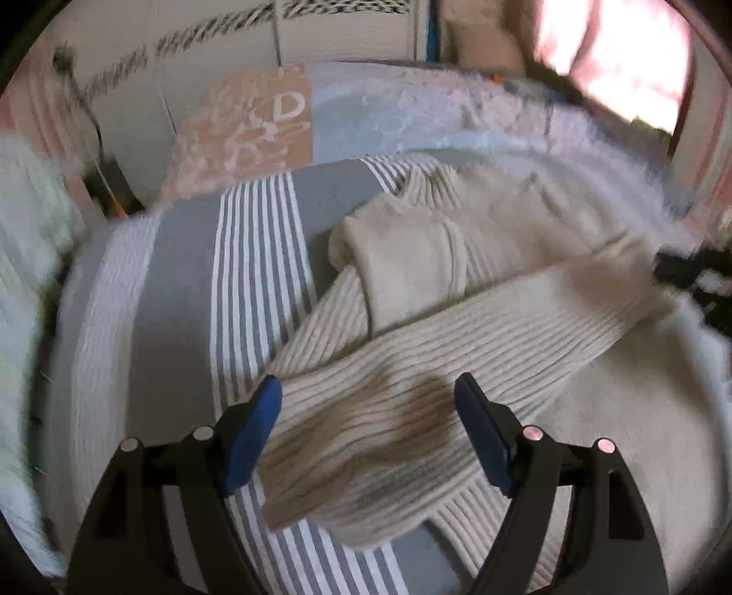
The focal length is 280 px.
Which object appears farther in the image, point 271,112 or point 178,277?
point 271,112

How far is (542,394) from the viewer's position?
143 mm

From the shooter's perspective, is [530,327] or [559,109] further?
[559,109]

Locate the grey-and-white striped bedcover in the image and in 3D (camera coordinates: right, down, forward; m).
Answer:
(256, 283), at (-0.086, -0.014, 0.208)

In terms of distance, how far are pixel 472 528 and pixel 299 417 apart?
112 millimetres

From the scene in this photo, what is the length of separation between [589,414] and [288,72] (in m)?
1.68

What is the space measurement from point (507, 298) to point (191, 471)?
0.620 feet

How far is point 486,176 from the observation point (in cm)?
26.6

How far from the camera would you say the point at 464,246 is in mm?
188

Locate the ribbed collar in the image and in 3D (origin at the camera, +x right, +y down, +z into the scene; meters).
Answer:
(434, 188), at (0.067, -0.112, 0.258)

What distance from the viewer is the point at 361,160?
32.7cm

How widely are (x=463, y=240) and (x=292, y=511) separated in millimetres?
198

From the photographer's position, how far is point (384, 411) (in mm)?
128

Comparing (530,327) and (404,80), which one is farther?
(404,80)

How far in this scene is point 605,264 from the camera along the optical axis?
18.5 centimetres

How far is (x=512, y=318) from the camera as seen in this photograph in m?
0.17

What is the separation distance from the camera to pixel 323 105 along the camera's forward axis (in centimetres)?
82.4

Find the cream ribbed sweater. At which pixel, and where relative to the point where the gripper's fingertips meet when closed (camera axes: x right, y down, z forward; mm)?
(458, 339), offset (53, -13, 25)

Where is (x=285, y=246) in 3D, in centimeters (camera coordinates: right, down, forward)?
(-7.0, -4.6, 23.0)

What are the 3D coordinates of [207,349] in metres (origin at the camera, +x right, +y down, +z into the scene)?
(-0.115, 0.034, 0.176)
